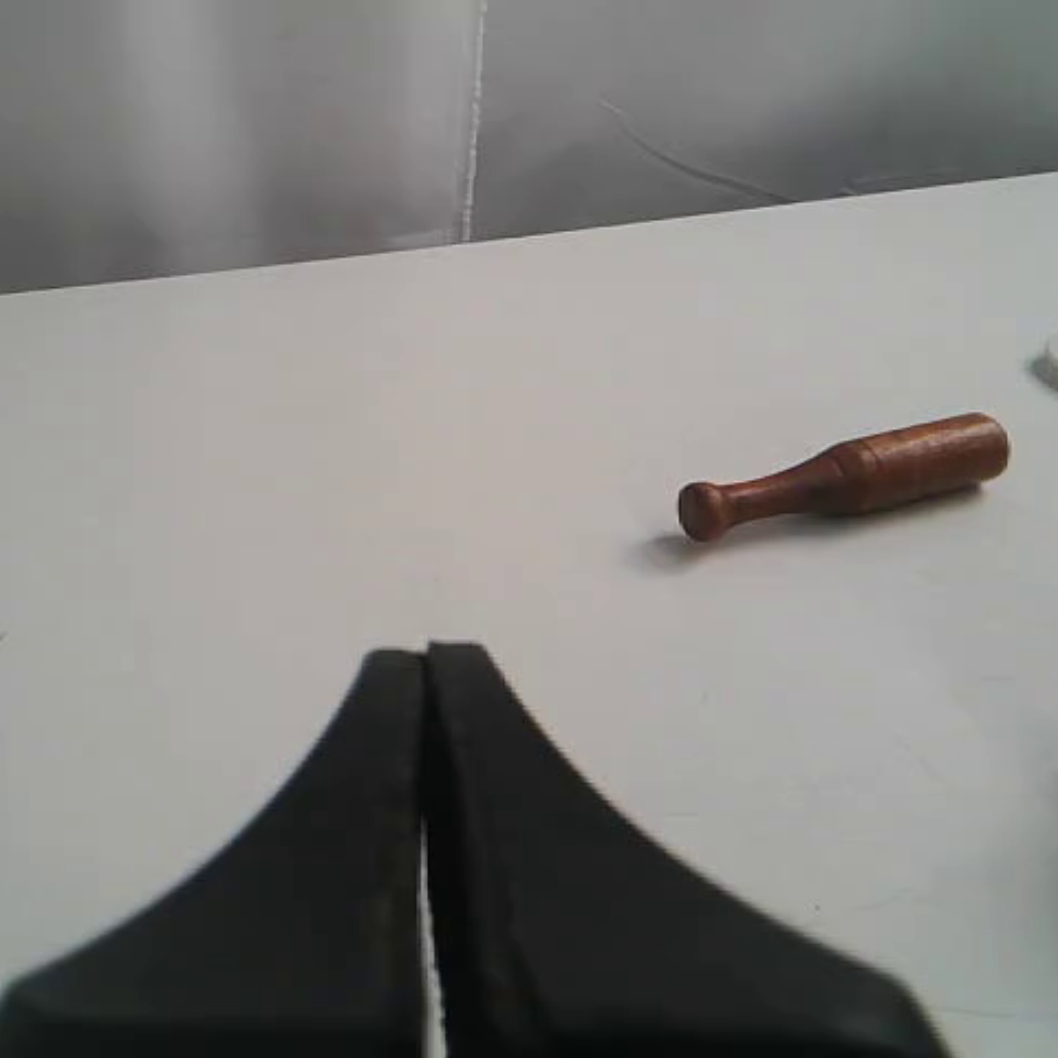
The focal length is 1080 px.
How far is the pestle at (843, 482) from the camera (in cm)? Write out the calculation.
True size ≈ 13.5 cm
Endpoints: (679, 523), (1009, 441)
Size in pixels = √((1009 - 679)² + (523 - 441)²) = 340 px
Depth = focal length × true size / size in pixels = 1080 × 13.5 / 340 = 42.9 cm
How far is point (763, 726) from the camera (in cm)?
34.5
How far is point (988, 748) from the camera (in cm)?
33.9
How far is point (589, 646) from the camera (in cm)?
37.5
